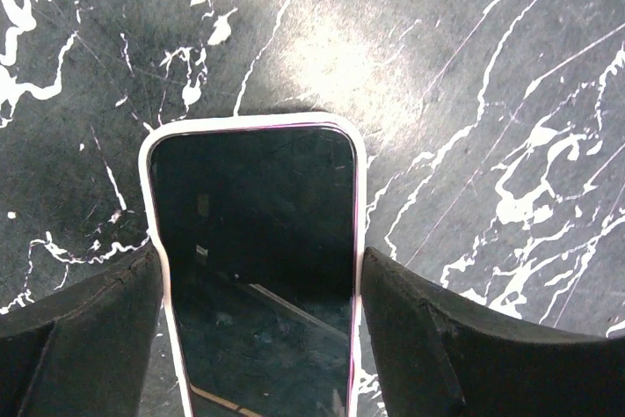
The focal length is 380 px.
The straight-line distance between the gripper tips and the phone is 0.03 metres.
